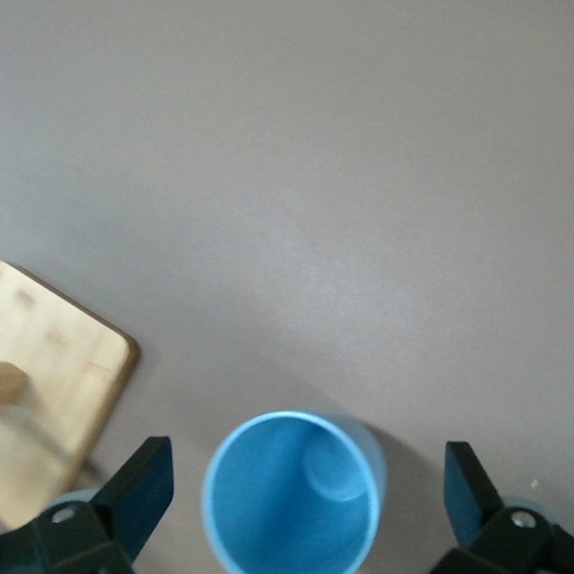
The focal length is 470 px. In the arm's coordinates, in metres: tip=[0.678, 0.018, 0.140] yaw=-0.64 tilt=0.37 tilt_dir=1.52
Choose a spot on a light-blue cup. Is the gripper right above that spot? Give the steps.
Light-blue cup: at (293, 490)
Going straight down, the gripper lands at: (346, 447)
Error right in the image ≈ -0.046 m
Error up in the image ≈ -0.032 m
Image right, in the arm's axes = (cos(yaw), sin(yaw)) = (cos(-0.64), sin(-0.64)) = (0.802, -0.597)
Image up, in the arm's axes = (-sin(yaw), cos(yaw)) = (0.597, 0.802)
Move = error right × image right + error up × image up = -0.046 × (0.802, -0.597) + (-0.032) × (0.597, 0.802) = (-0.056, 0.002) m
Target = tip + move = (0.678, 0.018) + (-0.056, 0.002) = (0.622, 0.020) m
Distance to move = √((-0.056)² + 0.002²) = 0.056 m
Lined up (within 0.02 m)? 0.056 ≥ 0.02, so no
